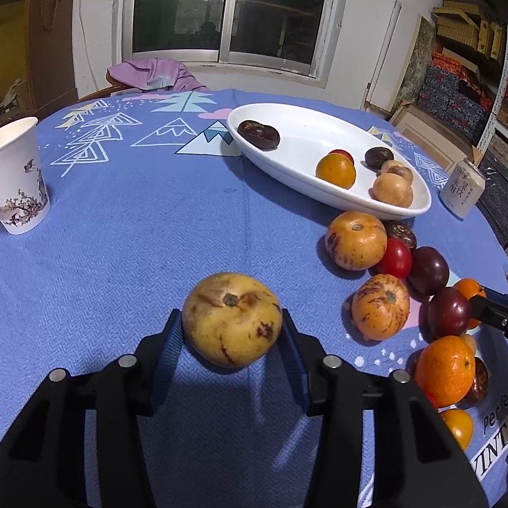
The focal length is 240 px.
Input: Is the purple cloth near (154,74) closer to the image's right edge than to its left edge?
Output: no
Input: To tow the purple cloth near (154,74) further from the centre of the photo, which side of it should the rope be tied to, left or right?
Output: left
